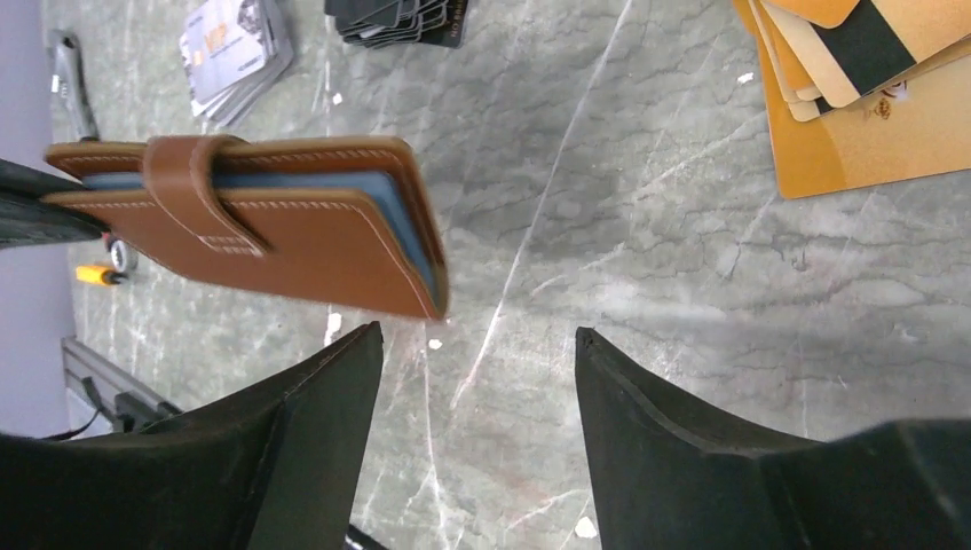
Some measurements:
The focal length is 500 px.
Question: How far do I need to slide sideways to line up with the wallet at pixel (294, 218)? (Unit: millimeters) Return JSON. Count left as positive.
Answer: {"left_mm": 44}

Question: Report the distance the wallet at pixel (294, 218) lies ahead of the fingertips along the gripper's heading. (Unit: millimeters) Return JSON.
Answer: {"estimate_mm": 8}

